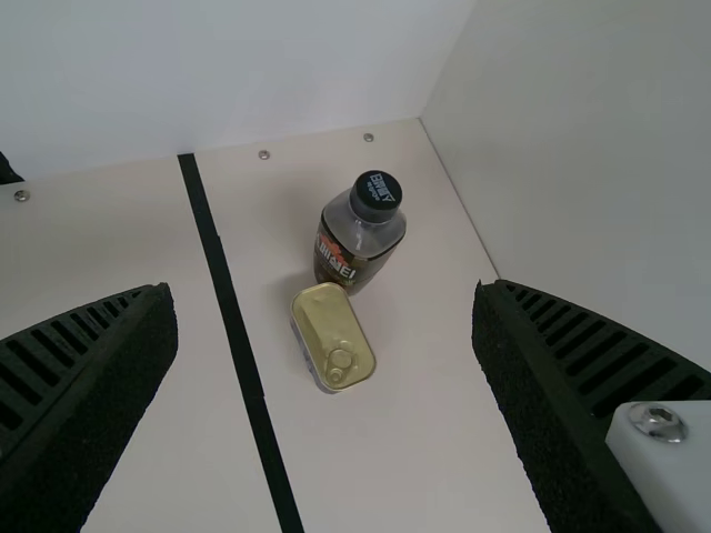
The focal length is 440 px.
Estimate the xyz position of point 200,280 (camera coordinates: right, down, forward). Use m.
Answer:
(-0.161, 0.015, 0.451)

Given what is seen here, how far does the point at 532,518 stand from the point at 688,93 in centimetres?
38.7

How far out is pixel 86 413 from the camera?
0.073 meters

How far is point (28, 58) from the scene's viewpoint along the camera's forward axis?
34.6 centimetres

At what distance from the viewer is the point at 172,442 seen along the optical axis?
0.384 m

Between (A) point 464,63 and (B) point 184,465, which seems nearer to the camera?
(B) point 184,465

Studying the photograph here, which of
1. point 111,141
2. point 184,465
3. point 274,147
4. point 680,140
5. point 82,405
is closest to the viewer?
point 82,405

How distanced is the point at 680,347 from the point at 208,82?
48.6cm

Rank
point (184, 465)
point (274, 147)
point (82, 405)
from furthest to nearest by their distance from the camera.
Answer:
point (274, 147), point (184, 465), point (82, 405)

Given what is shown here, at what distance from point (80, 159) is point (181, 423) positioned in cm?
29.7

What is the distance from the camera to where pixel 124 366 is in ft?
0.287

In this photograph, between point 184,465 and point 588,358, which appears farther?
point 184,465

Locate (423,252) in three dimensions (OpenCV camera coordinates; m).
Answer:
(0.080, -0.016, 0.523)

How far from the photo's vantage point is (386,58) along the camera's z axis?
1.610 feet

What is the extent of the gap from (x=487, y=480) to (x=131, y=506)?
1.056 feet

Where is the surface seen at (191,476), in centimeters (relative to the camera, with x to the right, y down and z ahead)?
(-14.3, 18.3, 37.6)

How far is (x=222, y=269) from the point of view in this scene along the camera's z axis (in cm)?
46.1

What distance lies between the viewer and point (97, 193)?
467 millimetres

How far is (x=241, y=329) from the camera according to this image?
439mm

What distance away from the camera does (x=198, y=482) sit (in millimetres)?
375

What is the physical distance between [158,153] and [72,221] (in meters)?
0.116

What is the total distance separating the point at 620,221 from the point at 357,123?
1.118 ft

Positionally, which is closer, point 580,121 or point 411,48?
point 580,121
